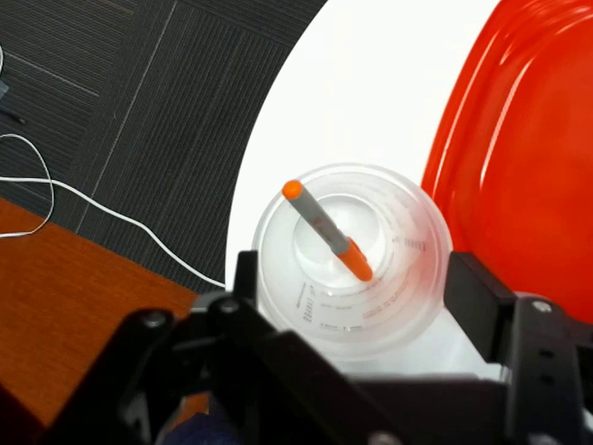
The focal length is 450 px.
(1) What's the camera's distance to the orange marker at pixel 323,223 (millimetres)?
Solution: 228
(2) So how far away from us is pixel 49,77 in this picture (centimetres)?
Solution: 107.5
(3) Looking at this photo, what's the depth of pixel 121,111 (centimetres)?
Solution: 106.9
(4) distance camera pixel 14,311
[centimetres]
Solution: 111.0
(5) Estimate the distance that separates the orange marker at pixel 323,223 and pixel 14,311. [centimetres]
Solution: 116.7
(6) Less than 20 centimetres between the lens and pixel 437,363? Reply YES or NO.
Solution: NO
